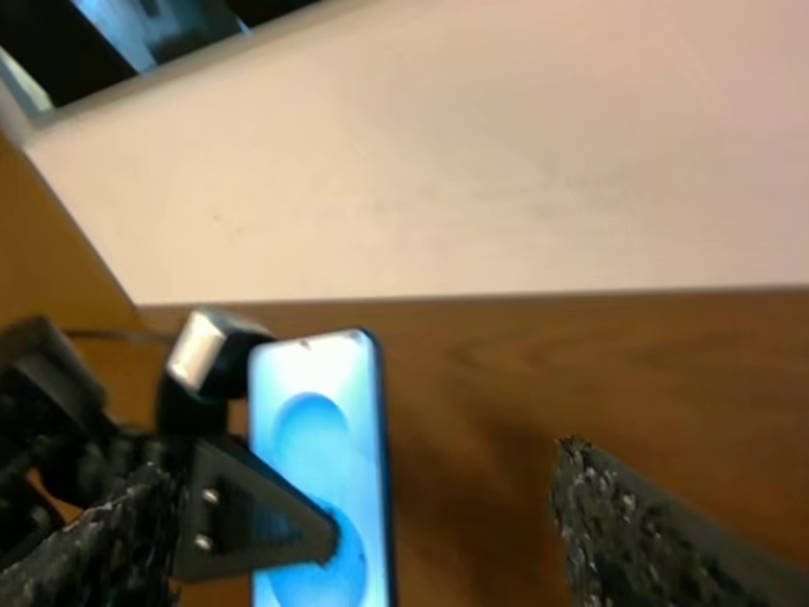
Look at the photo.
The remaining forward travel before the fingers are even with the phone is 12.3 centimeters.
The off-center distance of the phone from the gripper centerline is 1.2 centimeters left.
